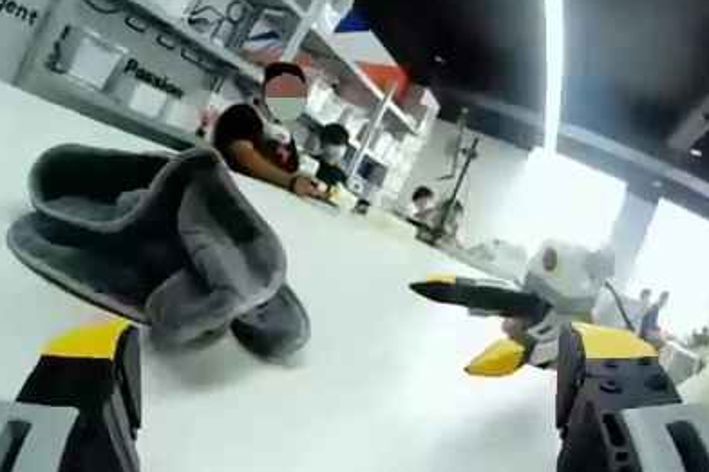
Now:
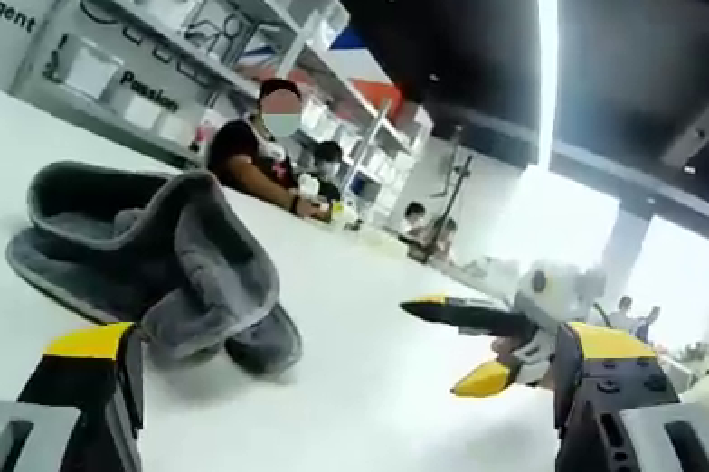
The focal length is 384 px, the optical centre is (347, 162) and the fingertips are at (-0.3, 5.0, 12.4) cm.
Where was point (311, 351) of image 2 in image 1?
[319, 334]
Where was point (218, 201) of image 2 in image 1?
[223, 179]
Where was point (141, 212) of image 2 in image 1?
[144, 192]
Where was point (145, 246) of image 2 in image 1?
[147, 227]
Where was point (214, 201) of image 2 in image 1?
[219, 180]
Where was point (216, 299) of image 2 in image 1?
[219, 279]
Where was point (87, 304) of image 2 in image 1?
[89, 288]
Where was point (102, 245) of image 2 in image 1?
[102, 227]
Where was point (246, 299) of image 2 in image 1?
[252, 279]
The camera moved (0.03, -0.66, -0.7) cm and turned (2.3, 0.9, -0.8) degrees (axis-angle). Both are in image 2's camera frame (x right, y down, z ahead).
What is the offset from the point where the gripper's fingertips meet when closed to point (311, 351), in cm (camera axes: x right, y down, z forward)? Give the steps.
Match in image 1: (319, 334)
Lens distortion: too large to triangulate
Estimated depth ≈ 34.3 cm
Right of the camera ≈ -3.4 cm
Down from the camera ≈ 18.5 cm
From the fingertips = (right, down, depth) - fingertips = (-3.4, 18.5, 34.3) - (-0.3, 5.0, 12.4) = (-3.1, 13.5, 21.9) cm
Between the fingers? no
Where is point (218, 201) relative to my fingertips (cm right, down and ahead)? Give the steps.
Match in image 1: (223, 179)
Lens distortion: small
Corrected for the turn = (223, 179) rotated by (-2.3, -0.9, 0.8) degrees = (216, 193)
Shift in y = 193 - 201 = -8 px, too small to triangulate
Estimated depth ≈ 25.7 cm
Right of the camera ≈ -9.0 cm
Down from the camera ≈ 2.7 cm
From the fingertips = (right, down, depth) - fingertips = (-9.0, 2.7, 25.7) - (-0.3, 5.0, 12.4) = (-8.7, -2.3, 13.3) cm
Between the fingers? no
